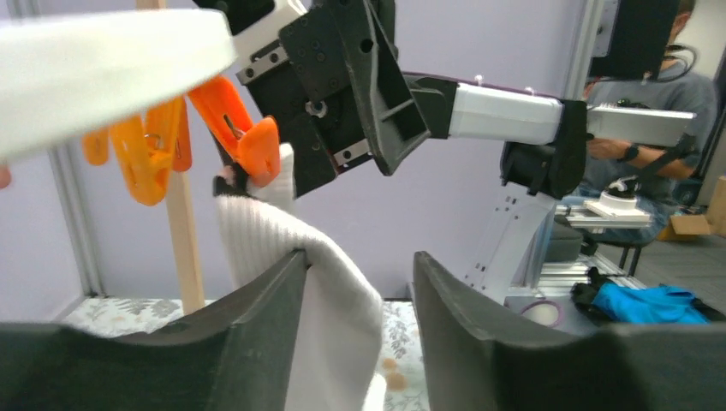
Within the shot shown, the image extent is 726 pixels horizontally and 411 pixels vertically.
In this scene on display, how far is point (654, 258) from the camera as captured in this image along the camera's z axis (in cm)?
295.1

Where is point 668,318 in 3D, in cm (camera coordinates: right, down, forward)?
(59.0, 21.2, 70.7)

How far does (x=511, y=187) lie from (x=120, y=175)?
77.2cm

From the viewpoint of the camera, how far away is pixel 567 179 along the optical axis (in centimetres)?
47.8

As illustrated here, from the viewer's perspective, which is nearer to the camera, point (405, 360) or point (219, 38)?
point (219, 38)

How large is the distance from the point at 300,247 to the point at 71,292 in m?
0.905

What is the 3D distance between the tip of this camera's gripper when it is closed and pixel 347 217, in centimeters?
68.5

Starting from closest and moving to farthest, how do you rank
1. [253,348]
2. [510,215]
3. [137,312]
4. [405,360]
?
[253,348]
[510,215]
[405,360]
[137,312]

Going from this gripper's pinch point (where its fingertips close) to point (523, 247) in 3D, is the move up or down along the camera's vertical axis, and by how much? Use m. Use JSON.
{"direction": "down", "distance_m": 0.035}

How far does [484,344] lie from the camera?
2.37 inches

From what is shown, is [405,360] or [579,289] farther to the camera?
[579,289]

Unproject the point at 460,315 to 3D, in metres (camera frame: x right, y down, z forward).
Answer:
(0.021, 0.023, 0.081)

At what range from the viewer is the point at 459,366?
75mm

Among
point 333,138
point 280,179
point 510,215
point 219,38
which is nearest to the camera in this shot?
point 219,38

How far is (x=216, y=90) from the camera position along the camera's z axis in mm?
151

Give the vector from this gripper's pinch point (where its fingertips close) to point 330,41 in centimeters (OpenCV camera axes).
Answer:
(-1.9, -12.5, 8.3)

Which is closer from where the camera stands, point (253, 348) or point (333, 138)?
point (253, 348)

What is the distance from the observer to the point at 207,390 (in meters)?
0.056

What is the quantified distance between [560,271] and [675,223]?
3.329 m

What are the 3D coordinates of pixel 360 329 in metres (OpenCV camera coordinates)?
(-0.002, 0.052, 0.160)

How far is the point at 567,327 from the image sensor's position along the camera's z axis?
0.757m

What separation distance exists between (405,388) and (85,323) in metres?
0.628

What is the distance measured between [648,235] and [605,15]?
3.305ft

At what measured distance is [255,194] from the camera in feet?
0.527

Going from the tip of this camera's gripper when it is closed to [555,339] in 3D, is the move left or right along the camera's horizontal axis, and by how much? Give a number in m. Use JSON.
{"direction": "right", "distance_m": 0.033}

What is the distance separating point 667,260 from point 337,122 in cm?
363.5

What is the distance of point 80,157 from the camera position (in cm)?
75.5
